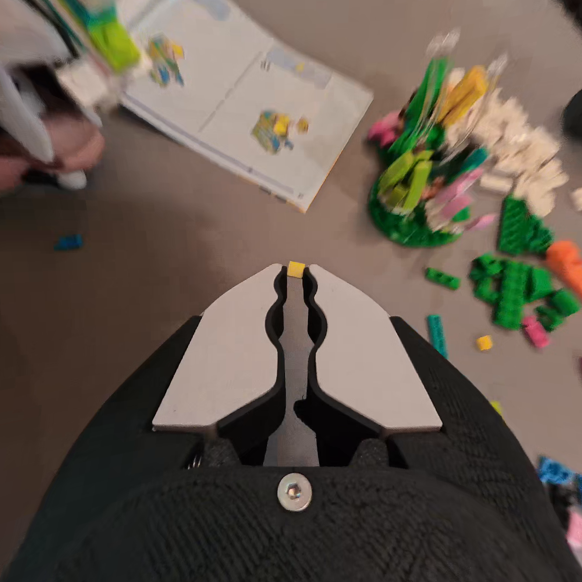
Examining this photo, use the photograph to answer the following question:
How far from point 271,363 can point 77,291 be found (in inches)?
6.47

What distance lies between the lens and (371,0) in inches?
10.64

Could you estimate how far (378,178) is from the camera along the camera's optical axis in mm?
222

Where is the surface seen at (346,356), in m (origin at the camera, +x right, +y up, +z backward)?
(0.015, -0.018, -0.081)

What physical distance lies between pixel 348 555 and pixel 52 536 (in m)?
0.047

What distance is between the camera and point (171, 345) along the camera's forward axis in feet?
0.281

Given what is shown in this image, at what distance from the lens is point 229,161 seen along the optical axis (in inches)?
8.52

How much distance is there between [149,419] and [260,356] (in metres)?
0.029

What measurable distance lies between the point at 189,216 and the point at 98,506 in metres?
0.178

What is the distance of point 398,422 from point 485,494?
0.059 feet

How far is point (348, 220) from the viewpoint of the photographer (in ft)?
0.706

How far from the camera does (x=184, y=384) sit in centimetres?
7.4

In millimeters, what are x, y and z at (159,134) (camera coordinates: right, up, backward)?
(-95, 114, -216)

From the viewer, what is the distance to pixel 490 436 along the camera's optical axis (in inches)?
2.42

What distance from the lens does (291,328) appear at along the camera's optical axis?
0.192m

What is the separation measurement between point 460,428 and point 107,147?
0.839 feet

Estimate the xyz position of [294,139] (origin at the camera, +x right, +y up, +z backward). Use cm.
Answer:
(0.3, 11.7, -22.6)

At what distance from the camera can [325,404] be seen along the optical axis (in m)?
0.069
